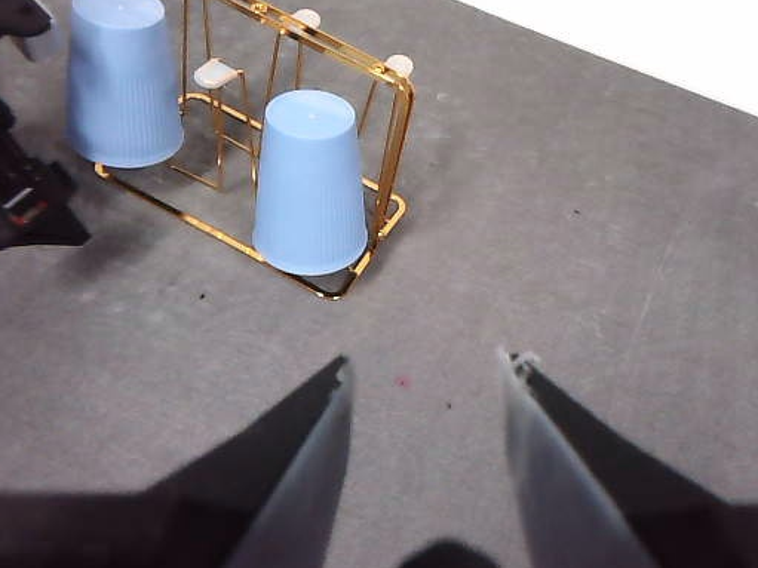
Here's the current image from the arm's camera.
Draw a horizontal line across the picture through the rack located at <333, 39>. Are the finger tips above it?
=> No.
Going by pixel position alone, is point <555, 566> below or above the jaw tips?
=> Point <555, 566> appears below the jaw tips in the camera image.
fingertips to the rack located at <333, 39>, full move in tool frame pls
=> 2.6 in to the left, 1.5 in up and 12.8 in forward, relative to the hand.
